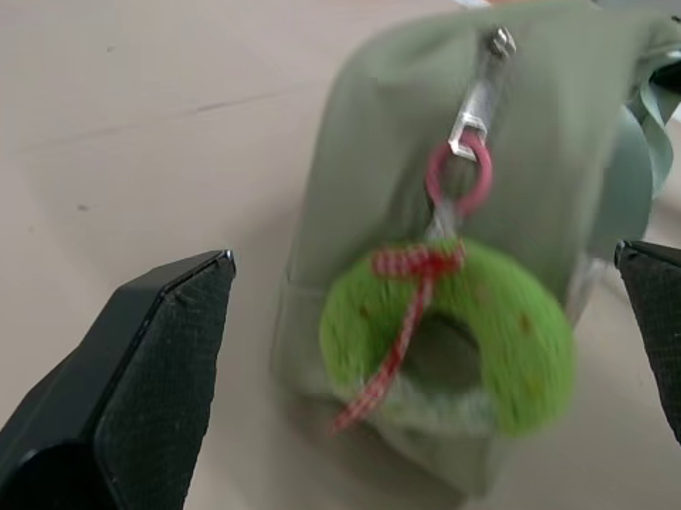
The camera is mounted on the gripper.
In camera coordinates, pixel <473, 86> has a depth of 15 cm.
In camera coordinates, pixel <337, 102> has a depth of 16 cm.
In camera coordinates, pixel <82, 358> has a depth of 7 cm.
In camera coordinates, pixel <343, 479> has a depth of 21 cm.
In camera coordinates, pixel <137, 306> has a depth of 8 cm.
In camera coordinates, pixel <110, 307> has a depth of 8 cm.
